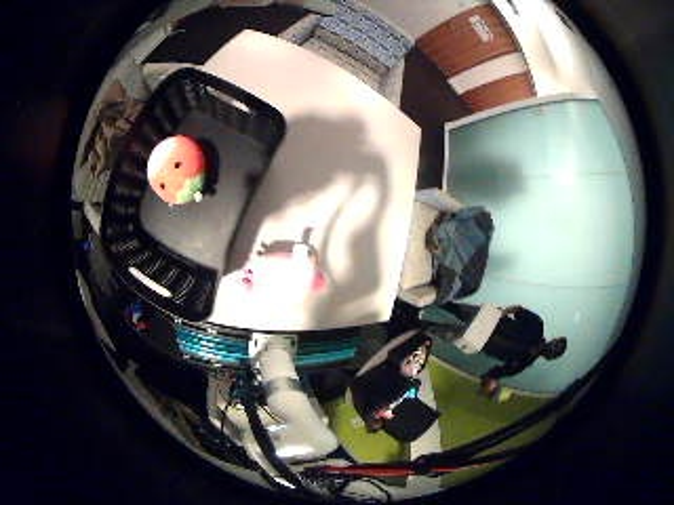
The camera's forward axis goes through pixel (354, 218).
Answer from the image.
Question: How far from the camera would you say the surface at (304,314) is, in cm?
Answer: From where the picture was taken, the surface at (304,314) is about 35.1 cm away.

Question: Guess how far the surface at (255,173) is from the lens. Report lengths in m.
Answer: The distance from the camera to the surface at (255,173) is 0.300 m.

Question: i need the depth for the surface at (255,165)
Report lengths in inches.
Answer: The range from the camera to the surface at (255,165) is 11.8 in.

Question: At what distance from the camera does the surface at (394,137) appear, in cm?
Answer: The distance from the camera to the surface at (394,137) is 53.9 cm.

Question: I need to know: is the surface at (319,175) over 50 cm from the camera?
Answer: Nope

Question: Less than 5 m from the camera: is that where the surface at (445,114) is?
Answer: Yep

